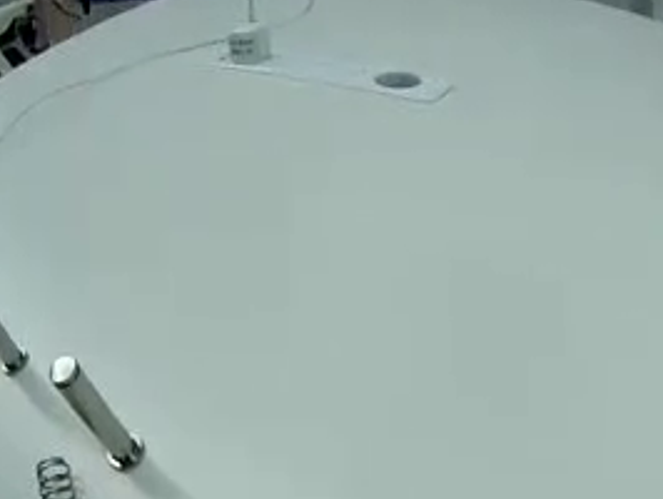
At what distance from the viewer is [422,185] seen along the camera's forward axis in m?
0.318

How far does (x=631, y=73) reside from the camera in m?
0.487

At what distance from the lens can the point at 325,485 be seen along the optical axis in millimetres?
178

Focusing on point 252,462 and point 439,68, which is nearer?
point 252,462

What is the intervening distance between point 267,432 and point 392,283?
9.7 centimetres

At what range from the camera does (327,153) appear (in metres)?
0.358

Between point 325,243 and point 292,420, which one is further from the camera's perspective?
point 325,243

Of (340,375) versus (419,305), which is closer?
(340,375)

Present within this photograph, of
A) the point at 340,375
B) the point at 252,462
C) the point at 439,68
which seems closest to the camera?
the point at 252,462

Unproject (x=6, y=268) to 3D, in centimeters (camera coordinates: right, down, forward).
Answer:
(-21.9, 0.3, 30.5)

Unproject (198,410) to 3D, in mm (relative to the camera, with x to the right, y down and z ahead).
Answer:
(-57, 65, 208)

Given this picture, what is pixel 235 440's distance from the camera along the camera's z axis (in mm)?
195

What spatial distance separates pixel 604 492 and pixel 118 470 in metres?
0.191

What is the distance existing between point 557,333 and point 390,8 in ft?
1.911

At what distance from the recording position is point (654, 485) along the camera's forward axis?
0.158m

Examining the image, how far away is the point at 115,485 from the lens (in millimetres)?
184

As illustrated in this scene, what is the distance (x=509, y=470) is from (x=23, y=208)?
0.377 m

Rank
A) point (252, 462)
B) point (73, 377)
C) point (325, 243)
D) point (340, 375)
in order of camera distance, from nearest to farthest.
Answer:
1. point (73, 377)
2. point (252, 462)
3. point (340, 375)
4. point (325, 243)

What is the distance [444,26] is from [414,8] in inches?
3.87

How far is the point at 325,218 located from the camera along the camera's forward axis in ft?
0.988

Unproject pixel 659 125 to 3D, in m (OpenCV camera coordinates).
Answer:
(0.275, -0.119, 0.385)

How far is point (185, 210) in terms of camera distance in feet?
1.058

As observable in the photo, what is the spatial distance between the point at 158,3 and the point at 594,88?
2.597 feet
